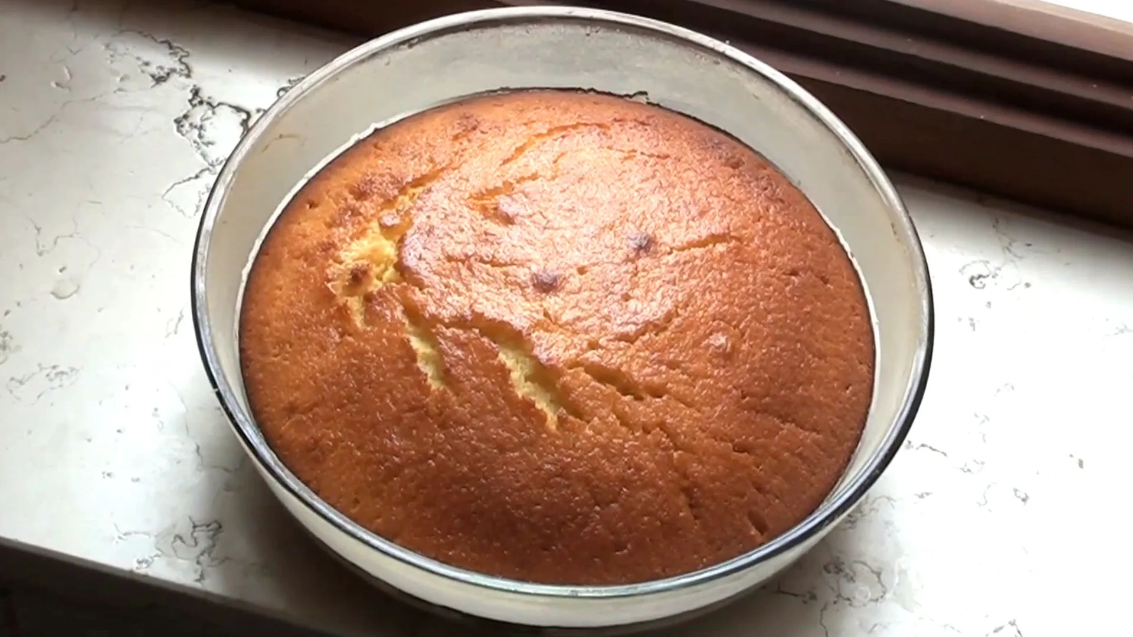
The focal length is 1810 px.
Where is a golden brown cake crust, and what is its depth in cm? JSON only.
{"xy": [557, 341], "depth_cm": 56.4}
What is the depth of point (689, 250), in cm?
58.9
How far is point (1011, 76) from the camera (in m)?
0.674
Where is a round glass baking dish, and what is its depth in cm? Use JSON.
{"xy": [605, 69], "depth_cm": 66.7}
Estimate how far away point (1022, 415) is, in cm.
64.3
